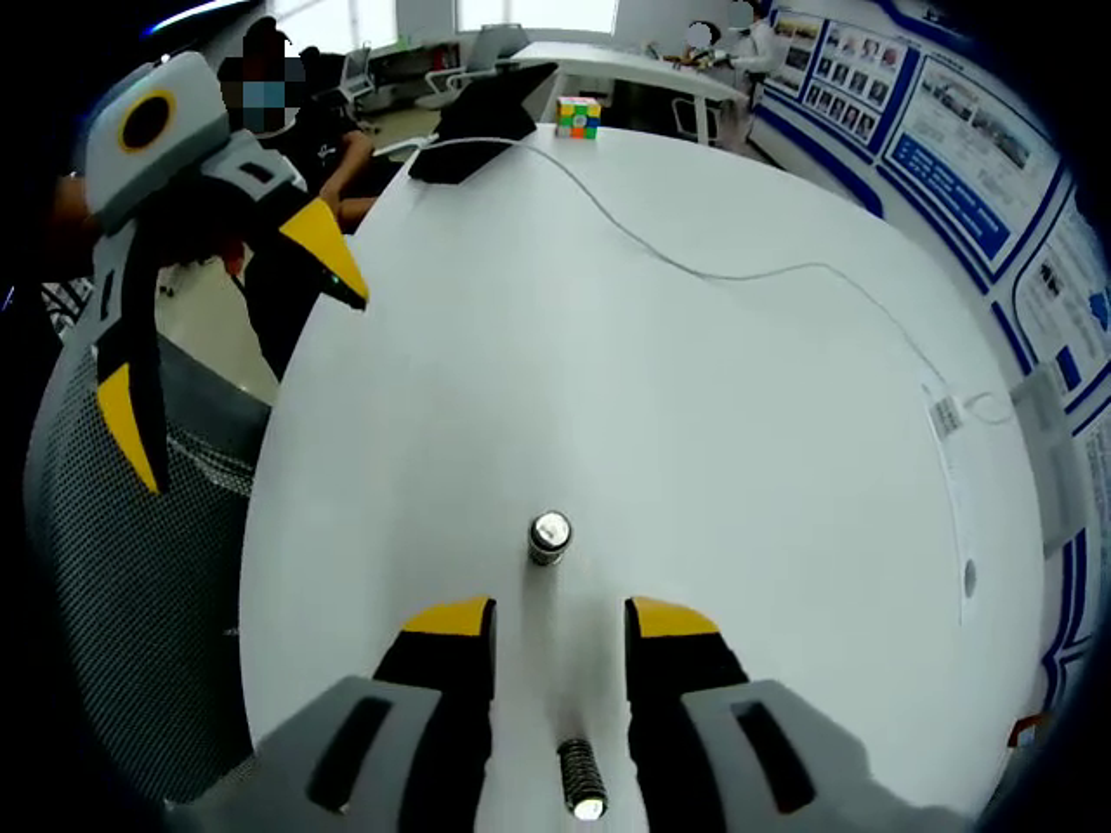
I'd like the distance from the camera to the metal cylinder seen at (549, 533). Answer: About 11.6 centimeters.
